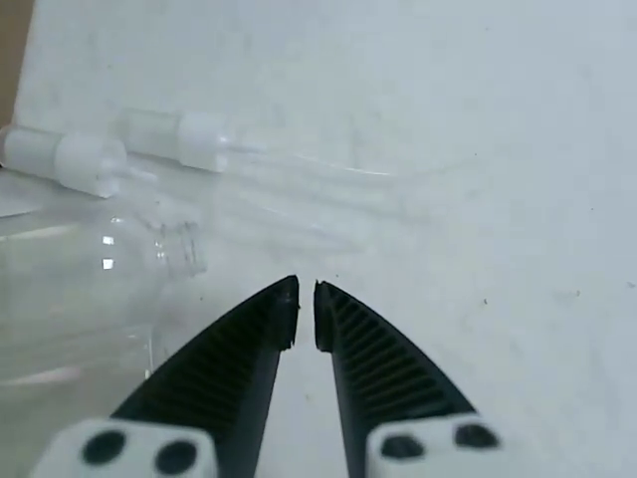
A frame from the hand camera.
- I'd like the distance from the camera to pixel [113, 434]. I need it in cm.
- 7.6 cm.
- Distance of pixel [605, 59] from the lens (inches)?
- 10.3 in.
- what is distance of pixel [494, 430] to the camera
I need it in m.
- 0.078 m.
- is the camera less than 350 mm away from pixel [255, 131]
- Yes.
